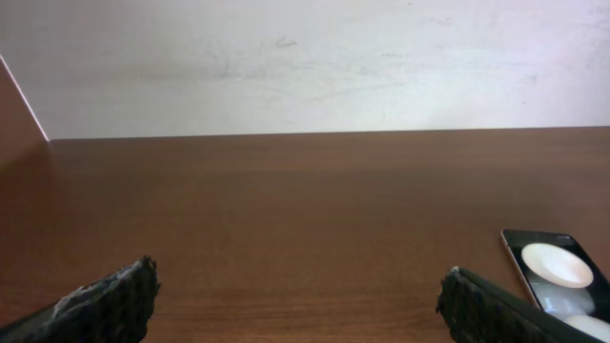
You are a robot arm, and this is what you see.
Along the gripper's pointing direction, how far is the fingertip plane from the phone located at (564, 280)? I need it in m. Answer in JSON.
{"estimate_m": 0.142}
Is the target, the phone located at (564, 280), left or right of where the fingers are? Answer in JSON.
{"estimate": "right"}
